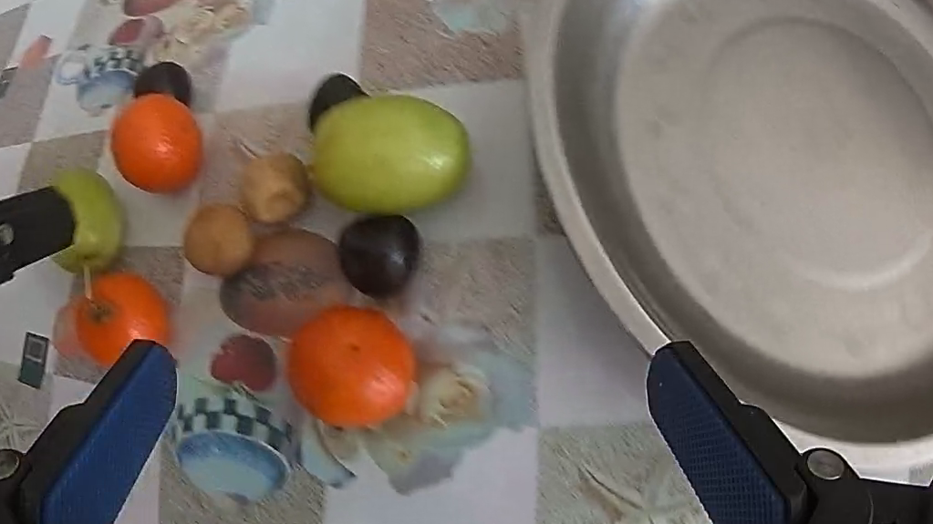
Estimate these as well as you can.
**how wide would u say the orange at (352, 366) is
Options: 8 millimetres | 37 millimetres | 4 millimetres | 18 millimetres**
37 millimetres

**I want to know how far the orange at (352, 366) is from the metal bowl at (803, 157).
Options: 100 millimetres | 169 millimetres**
169 millimetres

